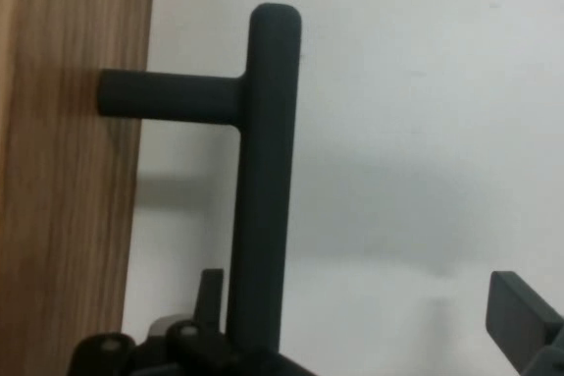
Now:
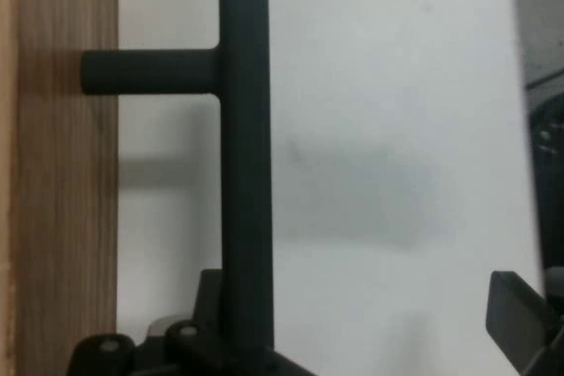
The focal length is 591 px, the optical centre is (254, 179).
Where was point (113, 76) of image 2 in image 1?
moved
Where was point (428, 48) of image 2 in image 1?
out of view
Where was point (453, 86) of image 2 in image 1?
out of view
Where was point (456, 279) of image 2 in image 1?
out of view
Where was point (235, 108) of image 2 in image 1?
moved
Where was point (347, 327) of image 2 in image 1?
out of view
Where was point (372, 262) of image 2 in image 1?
out of view
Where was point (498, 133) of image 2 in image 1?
out of view
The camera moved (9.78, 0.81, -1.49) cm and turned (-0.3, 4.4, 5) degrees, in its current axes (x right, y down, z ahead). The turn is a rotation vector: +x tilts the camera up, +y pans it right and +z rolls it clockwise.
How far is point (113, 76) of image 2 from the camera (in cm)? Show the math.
In image 1: it moved, so can't triangulate
Estimated depth ≈ 15.5 cm
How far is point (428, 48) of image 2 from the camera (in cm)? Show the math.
In image 1: out of view, so can't triangulate
Estimated depth ≈ 25.8 cm
